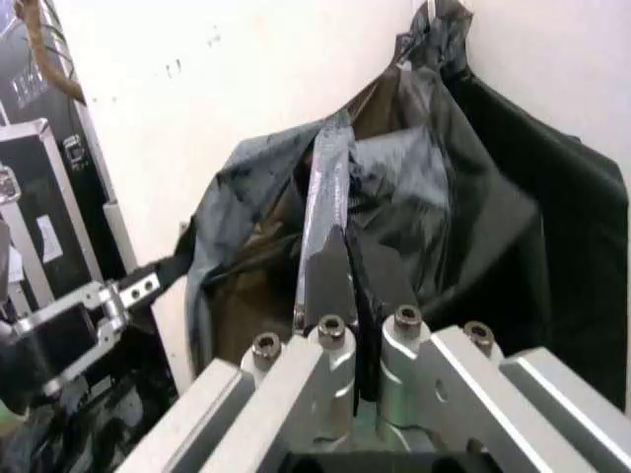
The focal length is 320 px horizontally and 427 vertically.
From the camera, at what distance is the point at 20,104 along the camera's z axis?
4.610ft

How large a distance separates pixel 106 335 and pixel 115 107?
59.5 cm

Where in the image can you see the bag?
[414, 197]

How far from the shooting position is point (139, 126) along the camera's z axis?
2.173ft

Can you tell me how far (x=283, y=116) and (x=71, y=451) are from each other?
0.917 meters

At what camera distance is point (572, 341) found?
0.336 m

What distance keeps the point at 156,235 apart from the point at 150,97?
0.784ft

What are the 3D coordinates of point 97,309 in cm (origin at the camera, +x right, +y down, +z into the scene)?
(-15.0, 3.8, 22.2)

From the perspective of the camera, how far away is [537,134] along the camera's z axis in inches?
12.06

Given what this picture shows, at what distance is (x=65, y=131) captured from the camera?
50.88 inches

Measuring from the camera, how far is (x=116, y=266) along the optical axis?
1.180 metres

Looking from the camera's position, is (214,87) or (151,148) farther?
(151,148)

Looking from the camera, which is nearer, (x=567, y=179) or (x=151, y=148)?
(x=567, y=179)

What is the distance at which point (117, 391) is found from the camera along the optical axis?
2.825 ft

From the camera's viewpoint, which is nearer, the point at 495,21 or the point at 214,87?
the point at 495,21

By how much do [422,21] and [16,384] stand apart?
39.5cm

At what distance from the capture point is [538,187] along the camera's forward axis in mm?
315

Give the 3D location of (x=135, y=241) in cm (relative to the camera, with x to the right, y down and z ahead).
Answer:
(-43.9, 0.8, 79.4)
